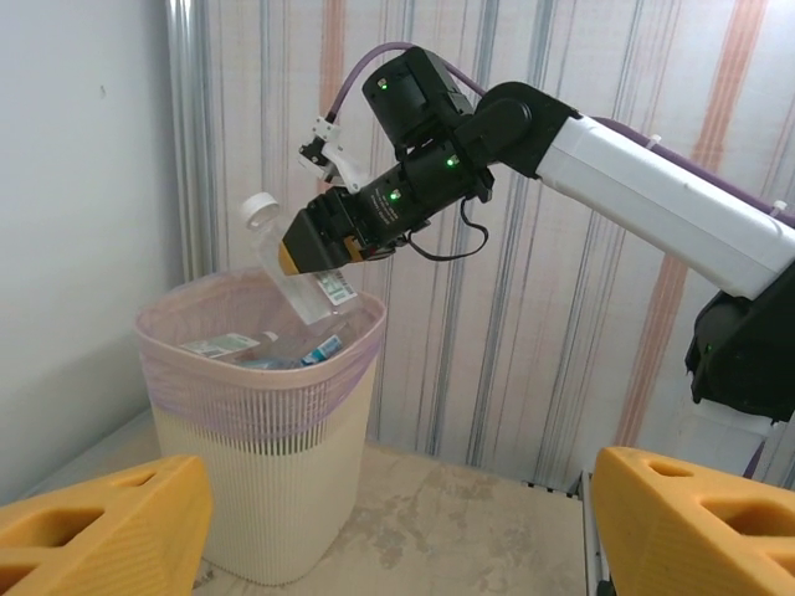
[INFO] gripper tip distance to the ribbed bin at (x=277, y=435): 401 millimetres.
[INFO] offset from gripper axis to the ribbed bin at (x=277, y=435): 114 millimetres to the left, 254 millimetres down.
